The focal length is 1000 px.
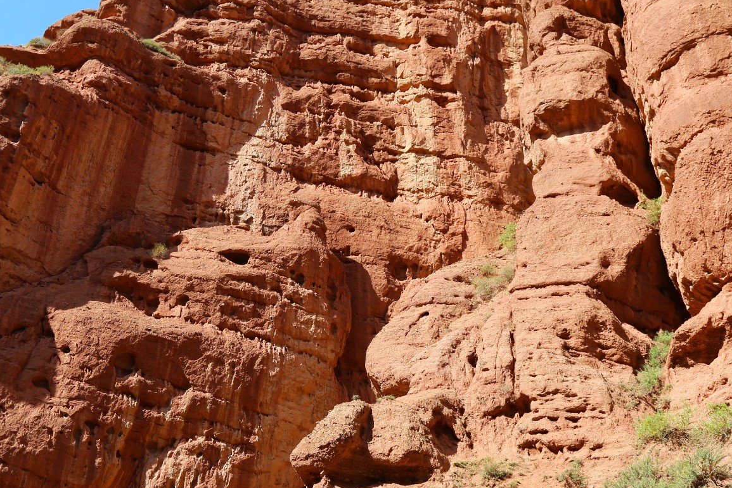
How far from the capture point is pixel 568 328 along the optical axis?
1758cm

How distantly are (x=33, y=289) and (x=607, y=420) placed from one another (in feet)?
40.5

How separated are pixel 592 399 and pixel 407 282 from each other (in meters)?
8.80

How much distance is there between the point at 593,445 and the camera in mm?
15622

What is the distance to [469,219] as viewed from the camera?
25515 millimetres

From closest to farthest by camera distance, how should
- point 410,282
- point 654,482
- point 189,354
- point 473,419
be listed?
point 654,482, point 473,419, point 189,354, point 410,282

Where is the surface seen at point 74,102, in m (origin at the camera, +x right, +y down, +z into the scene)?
(-6.93, -3.37, 23.33)

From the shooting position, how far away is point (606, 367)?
17.2 meters

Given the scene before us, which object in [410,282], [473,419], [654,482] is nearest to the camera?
[654,482]

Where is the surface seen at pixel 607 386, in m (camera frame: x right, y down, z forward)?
(3.80, 2.25, 16.45)

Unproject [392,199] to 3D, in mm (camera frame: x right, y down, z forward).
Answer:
(664, -1152, 26034)

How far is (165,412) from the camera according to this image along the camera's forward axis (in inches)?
795

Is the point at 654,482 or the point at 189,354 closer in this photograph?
the point at 654,482

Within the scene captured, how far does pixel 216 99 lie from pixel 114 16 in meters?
3.63

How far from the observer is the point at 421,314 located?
2099cm

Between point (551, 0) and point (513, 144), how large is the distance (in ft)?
16.5

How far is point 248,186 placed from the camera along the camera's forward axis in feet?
82.4

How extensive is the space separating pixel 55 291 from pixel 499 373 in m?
9.90

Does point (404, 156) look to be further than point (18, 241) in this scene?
Yes

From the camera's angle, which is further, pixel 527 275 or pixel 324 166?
pixel 324 166

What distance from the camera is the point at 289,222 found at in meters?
24.2

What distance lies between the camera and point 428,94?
90.0 feet

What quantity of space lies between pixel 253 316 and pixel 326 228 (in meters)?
3.82
